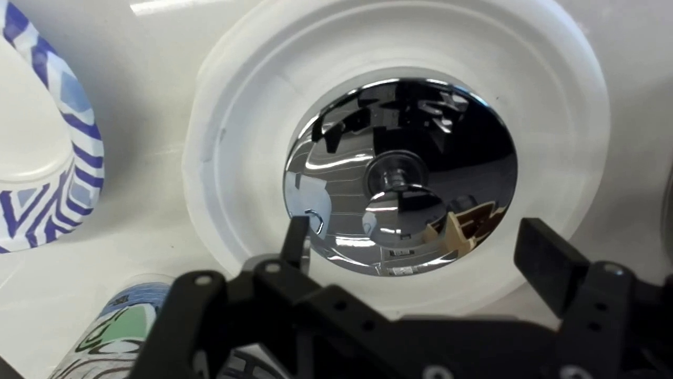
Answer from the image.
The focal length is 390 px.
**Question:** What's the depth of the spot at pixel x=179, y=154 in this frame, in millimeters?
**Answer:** 219mm

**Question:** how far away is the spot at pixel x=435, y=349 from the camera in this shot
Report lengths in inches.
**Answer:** 3.0in

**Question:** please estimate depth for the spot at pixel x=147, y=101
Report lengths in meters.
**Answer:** 0.202m

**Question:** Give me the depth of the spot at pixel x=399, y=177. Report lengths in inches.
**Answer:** 8.3in

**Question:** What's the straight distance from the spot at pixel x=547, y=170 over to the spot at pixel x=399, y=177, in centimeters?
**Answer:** 8.3cm

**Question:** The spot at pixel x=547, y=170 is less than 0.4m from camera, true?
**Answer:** yes

